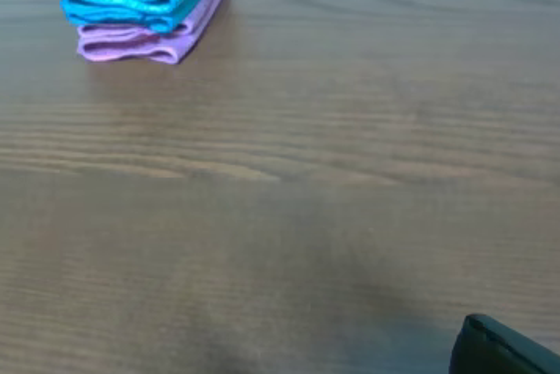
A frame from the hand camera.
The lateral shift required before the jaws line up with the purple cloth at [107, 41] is 9 cm to the left.
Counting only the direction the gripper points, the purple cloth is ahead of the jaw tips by 38 cm.
